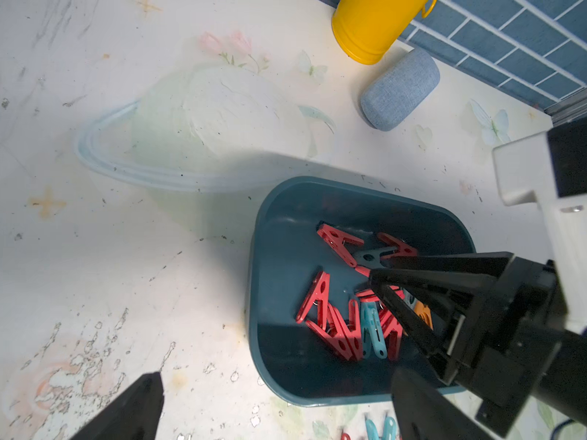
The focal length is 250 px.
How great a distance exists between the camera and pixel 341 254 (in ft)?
0.914

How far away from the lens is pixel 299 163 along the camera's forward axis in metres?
0.293

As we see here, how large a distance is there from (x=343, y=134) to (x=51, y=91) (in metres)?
0.301

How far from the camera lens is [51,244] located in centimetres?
18.1

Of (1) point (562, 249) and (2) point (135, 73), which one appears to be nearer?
(1) point (562, 249)

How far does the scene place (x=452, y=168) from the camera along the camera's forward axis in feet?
1.344

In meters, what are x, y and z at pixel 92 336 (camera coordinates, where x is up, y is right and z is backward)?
(-0.085, -0.157, -0.178)

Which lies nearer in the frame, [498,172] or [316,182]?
[498,172]

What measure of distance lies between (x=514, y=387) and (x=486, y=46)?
57.6 centimetres

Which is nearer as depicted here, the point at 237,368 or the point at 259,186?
the point at 237,368

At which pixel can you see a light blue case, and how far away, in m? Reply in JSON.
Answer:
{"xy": [399, 90], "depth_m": 0.338}

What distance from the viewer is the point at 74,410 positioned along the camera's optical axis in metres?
0.163

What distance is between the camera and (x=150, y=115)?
0.237 m

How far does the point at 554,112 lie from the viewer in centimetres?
61.8

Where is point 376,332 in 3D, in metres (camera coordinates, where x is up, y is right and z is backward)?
(-0.110, 0.085, -0.256)

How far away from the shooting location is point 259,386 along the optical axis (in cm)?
21.7

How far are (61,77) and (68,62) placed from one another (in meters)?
0.016
